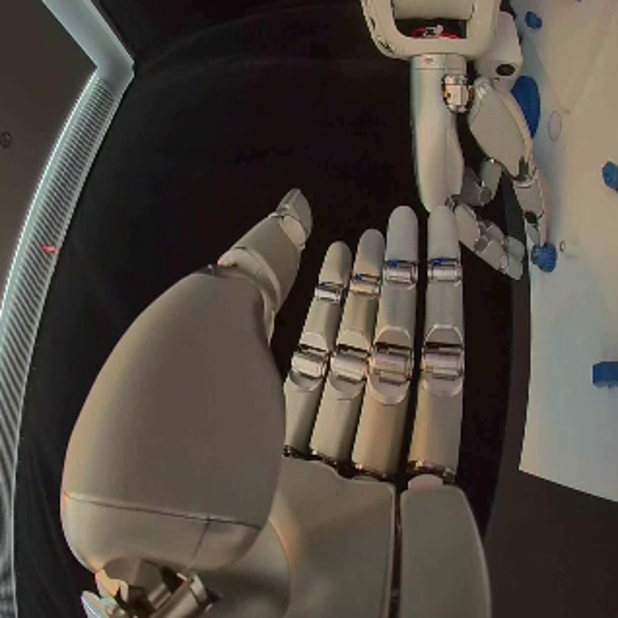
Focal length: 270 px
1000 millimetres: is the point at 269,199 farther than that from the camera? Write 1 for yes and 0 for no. 0
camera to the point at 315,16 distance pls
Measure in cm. About 76.5 centimetres from the camera.
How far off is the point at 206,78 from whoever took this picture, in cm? Estimated at 82.6 centimetres.
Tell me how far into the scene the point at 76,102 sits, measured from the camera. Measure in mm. I'd estimate 791 millimetres.
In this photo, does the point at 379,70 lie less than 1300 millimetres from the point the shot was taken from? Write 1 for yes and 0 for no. 1
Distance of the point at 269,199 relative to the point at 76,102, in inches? They're about 47.2 inches apart.
